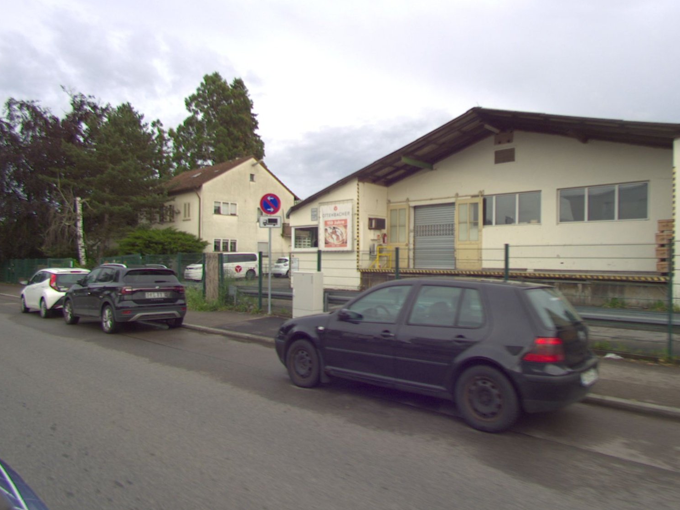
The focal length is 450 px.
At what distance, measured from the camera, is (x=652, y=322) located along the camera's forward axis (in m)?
6.65

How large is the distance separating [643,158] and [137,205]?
30970mm

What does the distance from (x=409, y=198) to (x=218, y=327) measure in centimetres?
1210

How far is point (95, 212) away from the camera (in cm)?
3261

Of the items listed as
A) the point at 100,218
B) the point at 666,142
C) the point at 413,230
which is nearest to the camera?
the point at 666,142

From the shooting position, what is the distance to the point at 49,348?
29.3 ft

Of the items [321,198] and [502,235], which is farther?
[321,198]

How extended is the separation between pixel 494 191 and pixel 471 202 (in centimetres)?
105

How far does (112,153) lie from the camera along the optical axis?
32451mm

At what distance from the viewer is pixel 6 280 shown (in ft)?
114

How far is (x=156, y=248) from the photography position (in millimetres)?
30183

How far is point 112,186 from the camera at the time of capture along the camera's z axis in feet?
113

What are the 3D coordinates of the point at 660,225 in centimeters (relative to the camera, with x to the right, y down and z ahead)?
(974, -86, 1320)

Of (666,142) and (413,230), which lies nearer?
(666,142)

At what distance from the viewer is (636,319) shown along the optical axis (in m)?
6.77

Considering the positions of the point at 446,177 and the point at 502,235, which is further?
the point at 446,177

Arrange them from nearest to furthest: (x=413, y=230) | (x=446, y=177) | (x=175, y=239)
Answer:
1. (x=446, y=177)
2. (x=413, y=230)
3. (x=175, y=239)

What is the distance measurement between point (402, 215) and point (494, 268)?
203 inches

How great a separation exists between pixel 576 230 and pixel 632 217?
180cm

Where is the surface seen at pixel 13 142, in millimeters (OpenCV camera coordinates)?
(-23784, -7973, 34928)

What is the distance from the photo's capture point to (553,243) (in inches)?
641

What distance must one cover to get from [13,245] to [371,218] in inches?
1117

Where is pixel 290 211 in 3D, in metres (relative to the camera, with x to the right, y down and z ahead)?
(-4.21, -3.65, 39.72)
